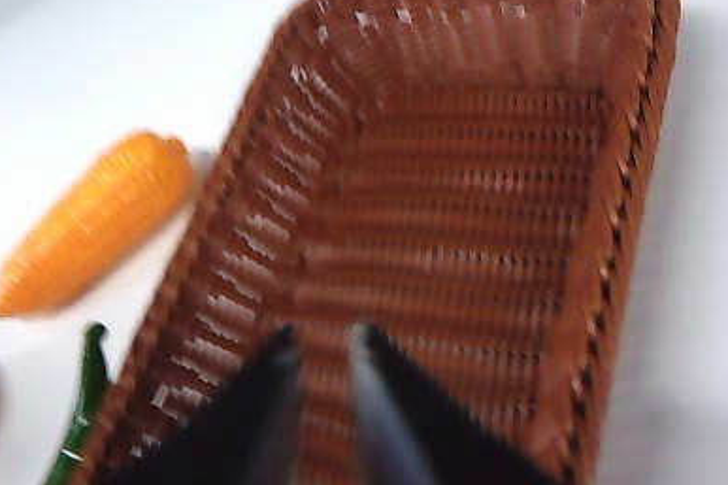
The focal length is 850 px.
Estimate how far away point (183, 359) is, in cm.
36.2
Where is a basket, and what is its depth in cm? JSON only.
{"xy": [464, 223], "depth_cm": 39.0}
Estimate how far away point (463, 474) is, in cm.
8.6
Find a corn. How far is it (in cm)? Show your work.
Location: (97, 219)
Endpoints: (60, 196), (119, 265)
Span in the image = sqrt((119 - 60)^2 + (265 - 196)^2) = 91 px
Actual span: about 4.8 cm
Depth = focal length * actual span / span in the image = 850 * 4.8 / 91 = 44.8 cm
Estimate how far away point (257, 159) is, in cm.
40.4
